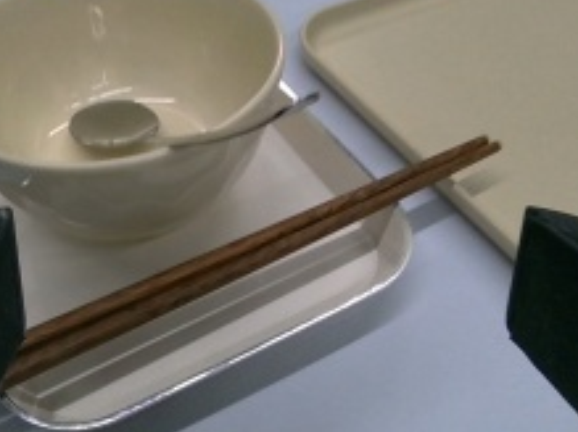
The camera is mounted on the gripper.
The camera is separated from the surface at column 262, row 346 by 185 mm.
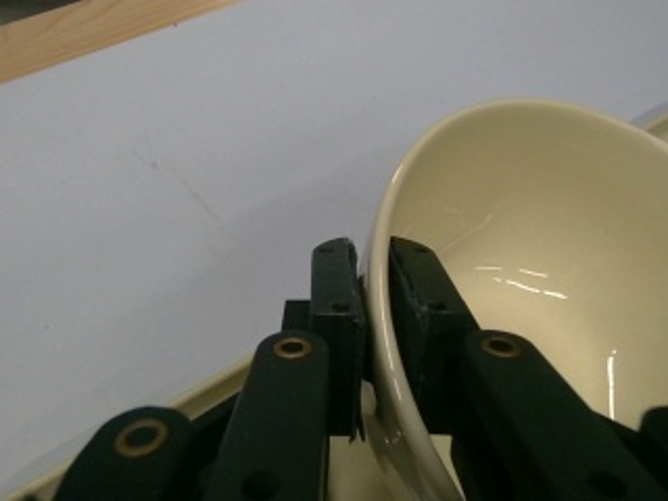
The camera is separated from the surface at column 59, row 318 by 168 mm.
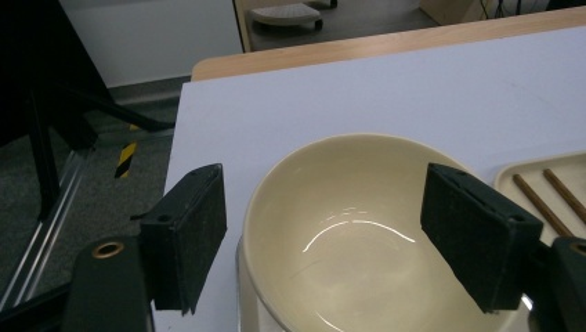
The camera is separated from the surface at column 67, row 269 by 890 mm.
